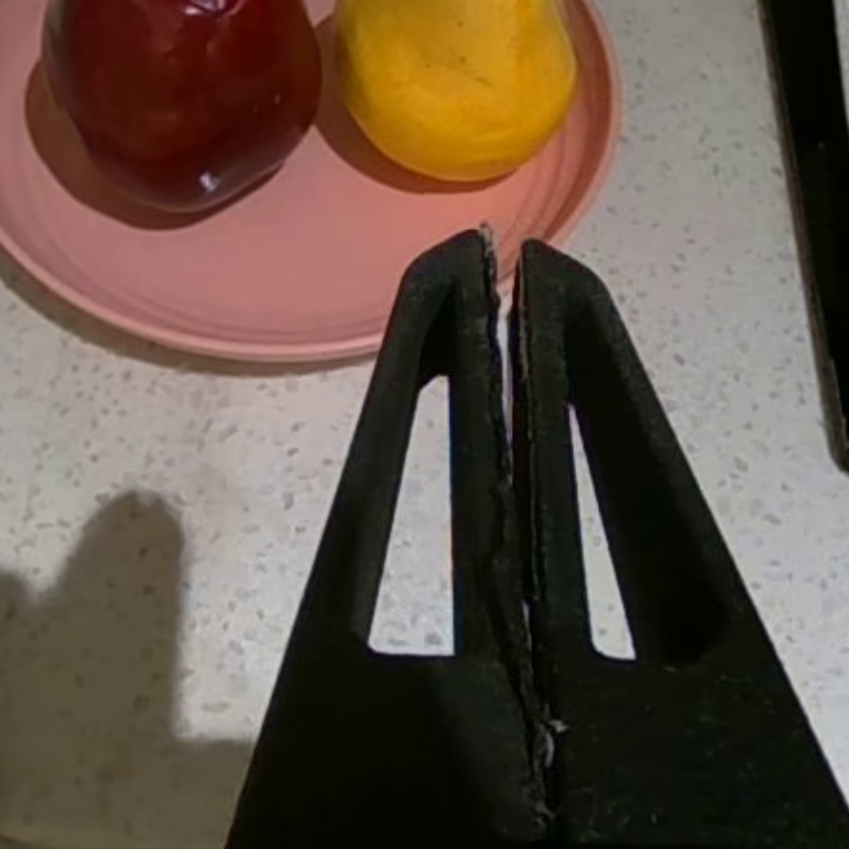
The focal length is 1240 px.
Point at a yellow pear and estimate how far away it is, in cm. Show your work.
Location: (452, 21)
Edges: (338, 43), (565, 21)
Span in pixels = sqrt((565 - 338)^2 + (43 - 21)^2) = 228 px
True span ≈ 6.1 cm
Depth = focal length * true span / span in pixels = 1240 * 6.1 / 228 = 33.2 cm
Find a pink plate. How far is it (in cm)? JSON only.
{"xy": [257, 280], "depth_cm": 33.4}
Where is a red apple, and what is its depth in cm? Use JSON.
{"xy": [180, 56], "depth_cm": 29.0}
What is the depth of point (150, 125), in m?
0.30
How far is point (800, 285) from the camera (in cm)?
34.1
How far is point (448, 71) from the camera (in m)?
0.32
